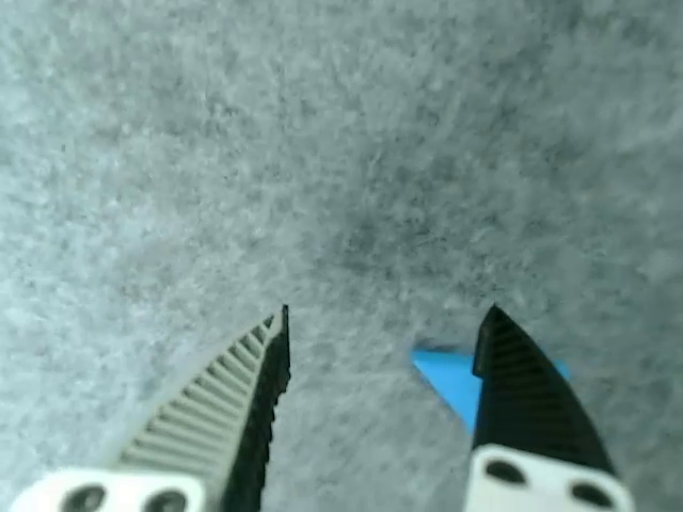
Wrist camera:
[request] Tell me which of point x=494, y=369 and the small blue triangle at x=448, y=378 sits nearer to the lens.
[reply] point x=494, y=369
[request] How far apart, point to point, are the small blue triangle at x=448, y=378 and point x=640, y=428? Roughly is fine. Don't use digits.
[reply] seven centimetres
[request] Distance of point x=606, y=97 from the lens? Roughly is fine. Don't use digits.
[reply] thirteen centimetres
[request] From point x=592, y=200, how far is point x=494, y=369? Roughly is fine. Don't use digits.
[reply] six centimetres
